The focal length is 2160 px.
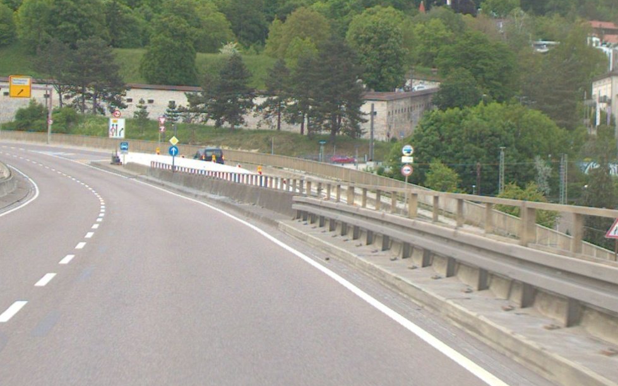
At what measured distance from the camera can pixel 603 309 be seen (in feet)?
56.6

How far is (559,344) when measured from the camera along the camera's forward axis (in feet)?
53.2

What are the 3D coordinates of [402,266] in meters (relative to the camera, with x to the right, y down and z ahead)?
(1.23, 0.97, 28.59)

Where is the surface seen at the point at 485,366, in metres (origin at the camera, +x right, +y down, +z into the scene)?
(1.33, 1.30, 16.40)

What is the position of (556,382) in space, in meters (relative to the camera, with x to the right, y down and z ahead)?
(1.75, 1.33, 15.35)

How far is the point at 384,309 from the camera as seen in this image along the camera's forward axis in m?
22.7

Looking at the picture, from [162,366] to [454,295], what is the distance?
262 inches

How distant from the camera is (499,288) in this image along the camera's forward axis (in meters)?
22.6

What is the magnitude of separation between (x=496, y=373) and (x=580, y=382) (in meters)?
1.28

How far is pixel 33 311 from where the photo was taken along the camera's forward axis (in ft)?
71.9

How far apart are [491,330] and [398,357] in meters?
2.12

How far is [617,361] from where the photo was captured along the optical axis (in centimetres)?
1499

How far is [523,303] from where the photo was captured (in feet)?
70.5

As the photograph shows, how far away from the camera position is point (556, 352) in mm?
15665

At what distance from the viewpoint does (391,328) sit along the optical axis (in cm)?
2017
